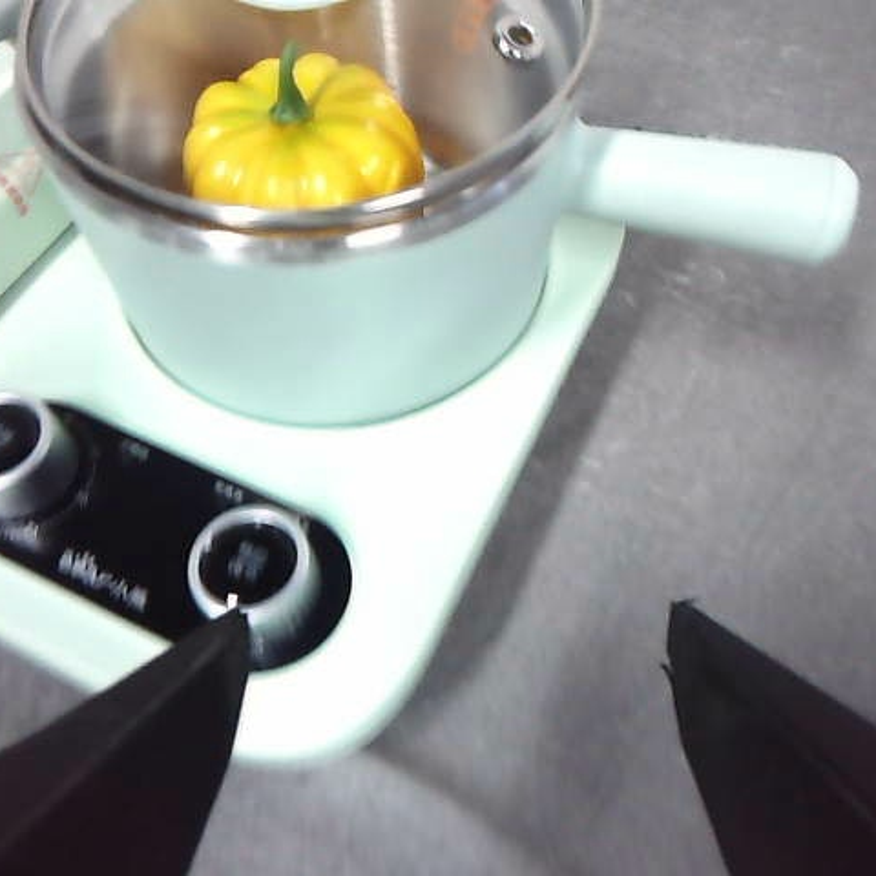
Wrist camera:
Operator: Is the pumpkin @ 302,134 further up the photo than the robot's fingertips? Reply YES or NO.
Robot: YES.
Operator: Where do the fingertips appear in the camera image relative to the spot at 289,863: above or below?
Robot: Above.
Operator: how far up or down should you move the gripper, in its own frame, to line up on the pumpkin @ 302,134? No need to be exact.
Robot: Up: 7 cm.
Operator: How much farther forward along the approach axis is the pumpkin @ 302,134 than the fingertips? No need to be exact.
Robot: Roughly 18 cm.
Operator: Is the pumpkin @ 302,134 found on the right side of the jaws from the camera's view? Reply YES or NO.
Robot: NO
